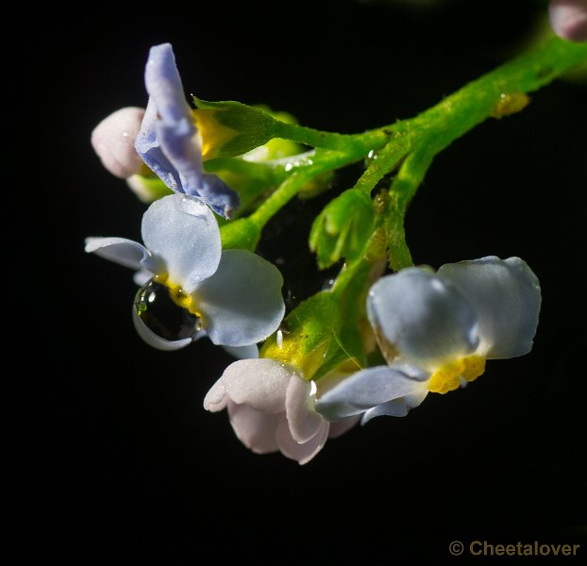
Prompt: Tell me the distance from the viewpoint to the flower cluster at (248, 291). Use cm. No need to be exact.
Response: Somewhere near 4 centimetres.

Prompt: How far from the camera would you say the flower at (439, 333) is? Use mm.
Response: Close to 39 millimetres.

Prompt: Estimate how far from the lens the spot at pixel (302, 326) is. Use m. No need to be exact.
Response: Approximately 0.04 metres.

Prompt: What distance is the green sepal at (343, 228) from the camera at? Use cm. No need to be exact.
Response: Roughly 4 centimetres.

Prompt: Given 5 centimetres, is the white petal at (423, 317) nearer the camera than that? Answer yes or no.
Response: Yes.

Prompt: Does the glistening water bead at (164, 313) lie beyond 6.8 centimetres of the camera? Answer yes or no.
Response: No.

